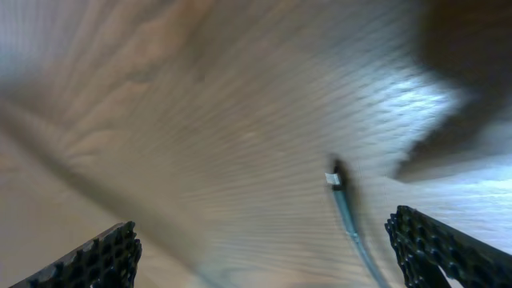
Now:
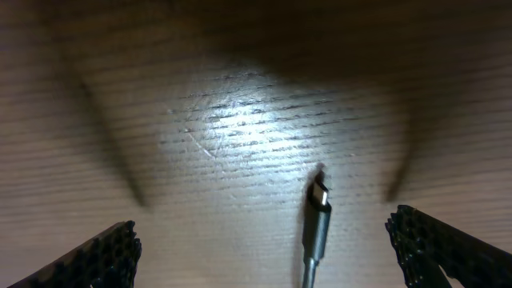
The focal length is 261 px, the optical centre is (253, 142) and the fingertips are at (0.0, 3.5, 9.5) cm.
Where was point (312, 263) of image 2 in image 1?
[348, 235]
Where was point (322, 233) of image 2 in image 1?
[347, 210]
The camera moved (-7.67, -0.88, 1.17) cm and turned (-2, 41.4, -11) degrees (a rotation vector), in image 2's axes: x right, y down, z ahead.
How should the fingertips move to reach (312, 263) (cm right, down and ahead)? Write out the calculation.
Same point in image 1: (348, 235)
Lens distortion: small
Without the rotation = (348, 235) rotated by (2, -41.4, 11) degrees = (132, 225)
Disparity in x = 132 - 312 = -180 px
Pixels from centre = 132 - 253 = -121 px
Depth = (focal length * move right - pixels from centre * move ahead) / disparity = (261 * (-7.67) - (-121) * 1.17) / (-180) = (-2001.87 - (-141.57)) / (-180) = -1860.3 / (-180) = 10.3 cm
Right of the camera = (x - centre x) * depth / focal length = (312 - 253) * 10.3 / 261 = 2.3 cm
Down from the camera = (y - centre y) * depth / focal length = (263 - 142) * 10.3 / 261 = 4.8 cm
Offset = (right, down, depth) - fingertips = (2.3, 4.8, 10.3) - (0.0, 3.5, 9.5) = (2.3, 1.3, 0.8) cm
Would closing now pinch that exact spot? maybe
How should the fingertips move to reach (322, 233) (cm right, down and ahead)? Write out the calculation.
Same point in image 1: (347, 210)
Lens distortion: small
Without the rotation = (347, 210) rotated by (2, -41.4, 11) degrees = (136, 200)
Disparity in x = 136 - 322 = -186 px
Pixels from centre = 136 - 253 = -117 px
Depth = (focal length * move right - pixels from centre * move ahead) / disparity = (261 * (-7.67) - (-117) * 1.17) / (-186) = (-2001.87 - (-136.89)) / (-186) = -1864.98 / (-186) = 10.0 cm
Right of the camera = (x - centre x) * depth / focal length = (322 - 253) * 10.0 / 261 = 2.6 cm
Down from the camera = (y - centre y) * depth / focal length = (233 - 142) * 10.0 / 261 = 3.5 cm
Offset = (right, down, depth) - fingertips = (2.6, 3.5, 10.0) - (0.0, 3.5, 9.5) = (2.6, 0.0, 0.5) cm
Would closing now pinch that exact spot? maybe
